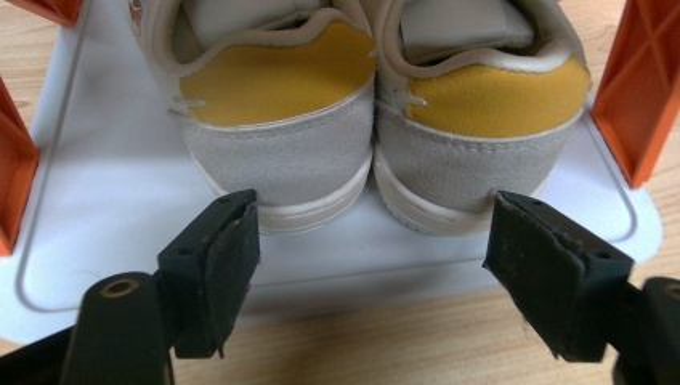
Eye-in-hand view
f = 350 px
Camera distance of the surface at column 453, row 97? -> Roughly 7.6 cm from the viewpoint.
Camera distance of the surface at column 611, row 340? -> Roughly 6.5 cm from the viewpoint.
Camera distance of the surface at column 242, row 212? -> Roughly 8.5 cm from the viewpoint.
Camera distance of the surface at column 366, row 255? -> Roughly 12.7 cm from the viewpoint.
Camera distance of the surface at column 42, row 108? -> Roughly 14.1 cm from the viewpoint.
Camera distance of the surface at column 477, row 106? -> Roughly 7.9 cm from the viewpoint.
